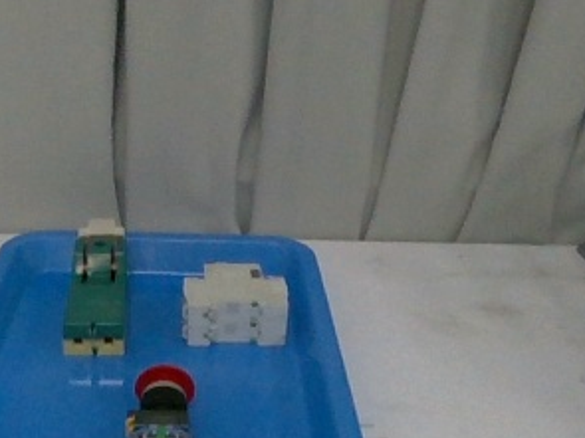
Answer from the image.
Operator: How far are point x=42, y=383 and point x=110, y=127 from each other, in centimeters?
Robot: 25.7 cm
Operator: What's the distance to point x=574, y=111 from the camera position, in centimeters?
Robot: 71.6 cm
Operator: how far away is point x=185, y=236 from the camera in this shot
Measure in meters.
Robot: 0.690 m
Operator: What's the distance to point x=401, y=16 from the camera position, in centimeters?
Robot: 67.9 cm
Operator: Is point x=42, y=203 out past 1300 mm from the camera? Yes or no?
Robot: no
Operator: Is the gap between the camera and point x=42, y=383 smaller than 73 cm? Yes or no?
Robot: yes
